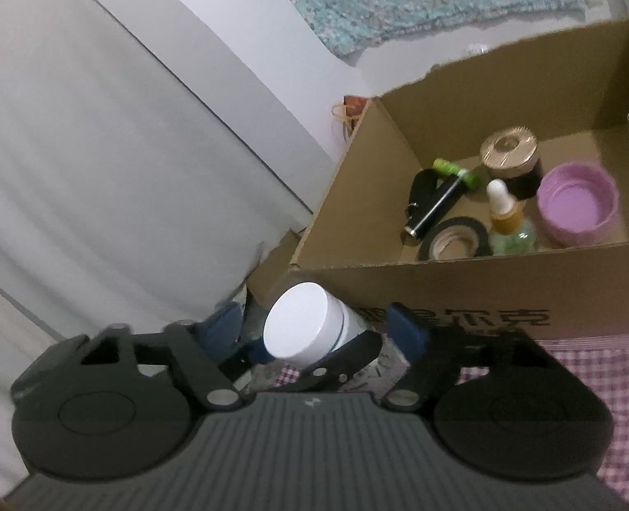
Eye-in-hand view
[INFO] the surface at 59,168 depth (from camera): 74.8 cm.
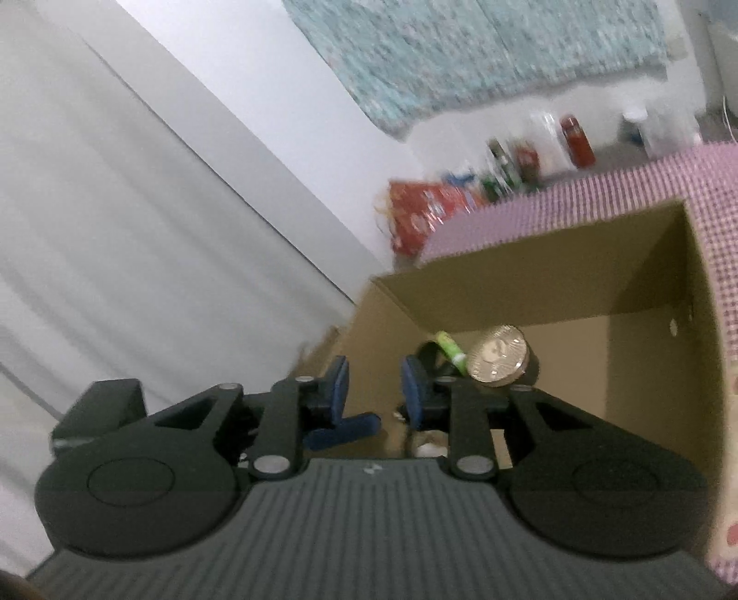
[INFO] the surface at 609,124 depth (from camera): 102.4 cm.
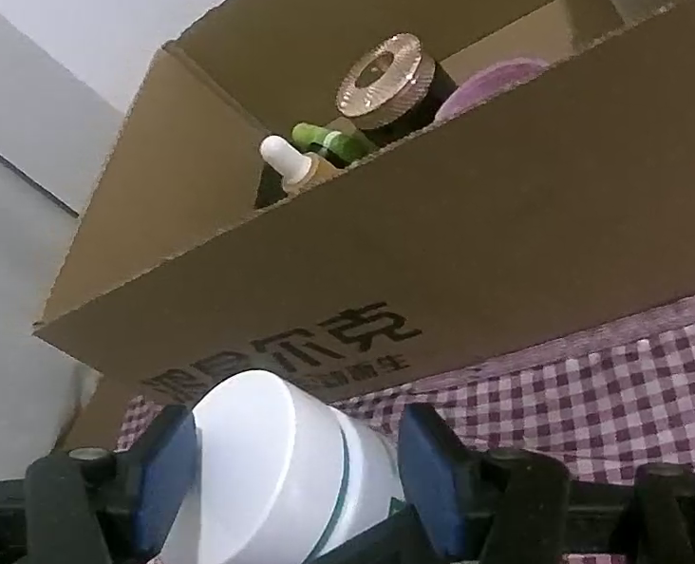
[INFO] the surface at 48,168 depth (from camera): 128.4 cm.
